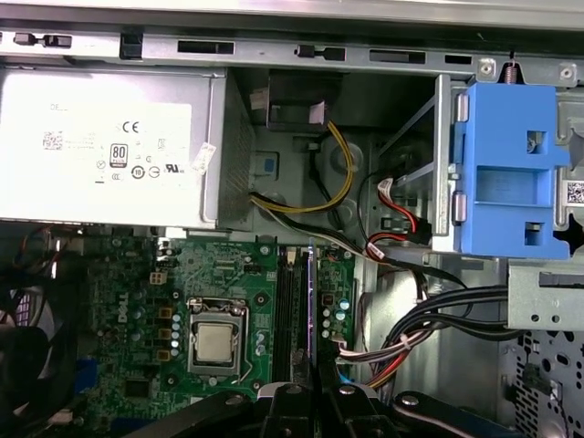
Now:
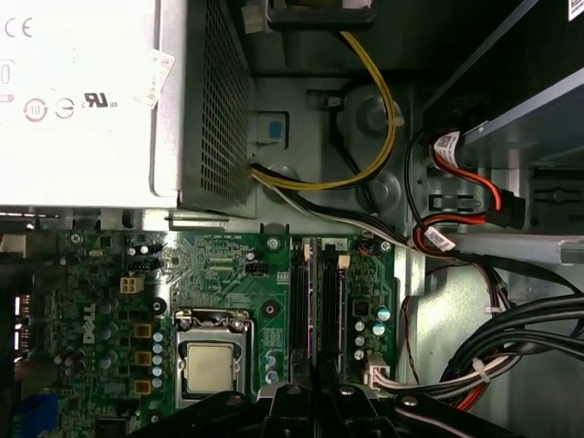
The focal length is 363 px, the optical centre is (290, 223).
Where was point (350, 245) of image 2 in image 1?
[322, 253]
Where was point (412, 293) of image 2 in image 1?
[367, 290]
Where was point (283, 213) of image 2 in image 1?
[272, 228]
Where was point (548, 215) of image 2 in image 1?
hidden
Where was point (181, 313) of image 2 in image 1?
[194, 300]
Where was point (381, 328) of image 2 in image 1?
[342, 315]
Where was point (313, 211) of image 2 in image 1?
[295, 227]
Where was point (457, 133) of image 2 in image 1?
[391, 179]
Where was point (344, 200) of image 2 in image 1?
[318, 219]
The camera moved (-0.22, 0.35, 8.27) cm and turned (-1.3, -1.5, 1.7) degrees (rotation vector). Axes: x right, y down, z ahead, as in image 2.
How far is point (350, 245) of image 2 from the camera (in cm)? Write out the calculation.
In image 1: (322, 253)
Lens distortion: small
Corrected for the turn = (322, 253) rotated by (1.3, 1.5, -1.7) degrees = (332, 244)
Shift in x = 332 - 350 = -18 px
Pixels from centre = 332 - 290 = 42 px
Depth = (focal length * move right - pixels from centre * move ahead) / shift = (363 * (-0.22) - 42 * 8.27) / (-18) = (-79.86 - 347.34) / (-18) = -427.2 / (-18) = 23.7 cm
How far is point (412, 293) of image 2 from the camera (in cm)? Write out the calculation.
In image 1: (367, 290)
Lens distortion: small
Corrected for the turn = (367, 290) rotated by (1.3, 1.5, -1.7) degrees = (379, 279)
Shift in x = 379 - 412 = -33 px
Pixels from centre = 379 - 290 = 89 px
Depth = (focal length * move right - pixels from centre * move ahead) / shift = (363 * (-0.22) - 89 * 8.27) / (-33) = (-79.86 - 736.03) / (-33) = -815.89 / (-33) = 24.7 cm
